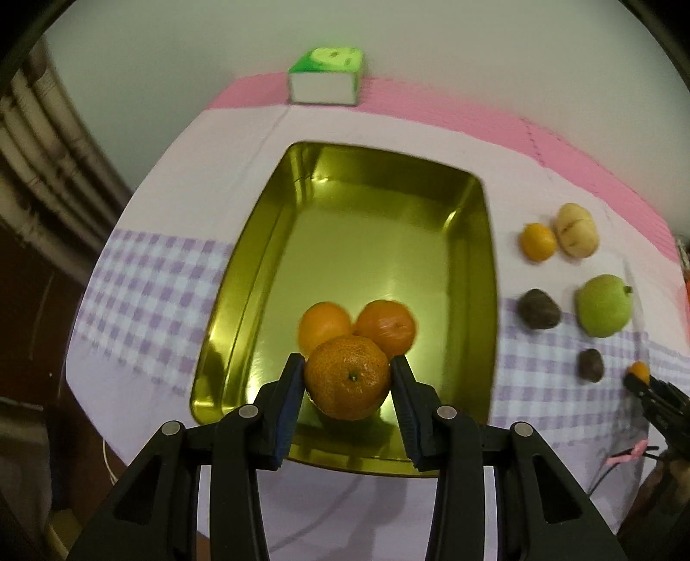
Question: What's the camera depth reading for the spot at (449,372)?
[A] 0.858 m [B] 0.184 m [C] 0.397 m [D] 1.851 m
Answer: B

Question: Compute the depth of the spot at (509,322) in camera coordinates.
[A] 0.199 m [B] 0.291 m [C] 0.137 m [D] 0.425 m
Answer: A

Question: In terms of depth, which comes first from the camera: the spot at (183,263) or the spot at (227,182)?
[A] the spot at (183,263) [B] the spot at (227,182)
Answer: A

Question: what is distance of the spot at (395,228) to the camera
[A] 0.386 m [B] 0.229 m
Answer: B

Question: Distance of the spot at (393,166) from the lens?
[A] 0.216 m [B] 0.136 m
Answer: A

Question: how far away is the spot at (562,272) from the camera in this shot
[A] 0.108 m [B] 0.221 m
Answer: B

